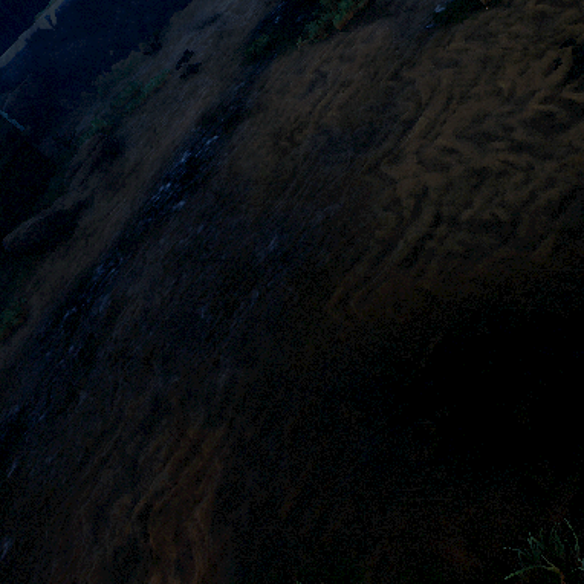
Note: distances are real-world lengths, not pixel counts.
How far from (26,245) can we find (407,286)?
833 cm

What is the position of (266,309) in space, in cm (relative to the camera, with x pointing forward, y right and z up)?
(393, -18, -16)

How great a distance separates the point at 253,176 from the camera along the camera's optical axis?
581cm

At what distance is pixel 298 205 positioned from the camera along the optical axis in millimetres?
4642

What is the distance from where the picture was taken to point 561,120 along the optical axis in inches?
122

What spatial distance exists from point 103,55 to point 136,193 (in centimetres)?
1157

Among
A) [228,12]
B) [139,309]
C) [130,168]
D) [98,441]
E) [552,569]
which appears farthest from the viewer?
[228,12]

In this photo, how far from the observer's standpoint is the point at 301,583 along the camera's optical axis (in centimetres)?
227

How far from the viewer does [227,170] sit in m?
6.46

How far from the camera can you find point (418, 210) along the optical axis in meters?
3.44

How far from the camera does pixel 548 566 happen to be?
1.65 m

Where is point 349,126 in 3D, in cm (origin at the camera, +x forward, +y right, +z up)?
(494, 60, 160)

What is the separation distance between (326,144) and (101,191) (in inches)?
235

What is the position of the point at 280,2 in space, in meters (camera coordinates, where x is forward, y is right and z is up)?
(10.17, -0.13, 5.55)

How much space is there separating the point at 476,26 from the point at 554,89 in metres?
1.57

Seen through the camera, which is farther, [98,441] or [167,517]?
[98,441]

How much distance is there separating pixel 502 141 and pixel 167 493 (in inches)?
131

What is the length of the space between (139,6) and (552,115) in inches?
659

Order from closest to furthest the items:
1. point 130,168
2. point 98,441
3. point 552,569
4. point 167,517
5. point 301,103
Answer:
point 552,569 < point 167,517 < point 98,441 < point 301,103 < point 130,168

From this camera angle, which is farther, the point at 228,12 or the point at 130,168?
the point at 228,12

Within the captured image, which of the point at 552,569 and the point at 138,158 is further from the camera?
the point at 138,158

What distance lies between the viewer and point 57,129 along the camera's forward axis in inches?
721

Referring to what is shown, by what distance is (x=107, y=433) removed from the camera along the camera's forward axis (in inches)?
173
